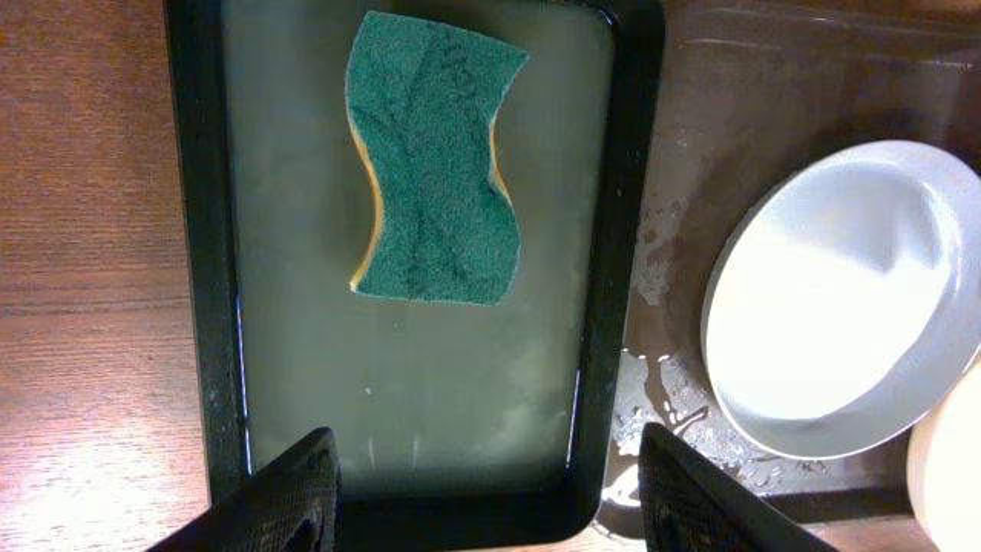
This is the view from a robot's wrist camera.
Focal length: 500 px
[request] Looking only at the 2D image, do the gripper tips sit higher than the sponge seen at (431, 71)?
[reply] No
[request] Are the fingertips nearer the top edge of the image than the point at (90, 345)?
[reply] No
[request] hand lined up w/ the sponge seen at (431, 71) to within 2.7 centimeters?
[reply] No
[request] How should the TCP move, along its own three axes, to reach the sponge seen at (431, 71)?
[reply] Left by 2.4 centimeters, up by 5.9 centimeters and forward by 14.5 centimeters
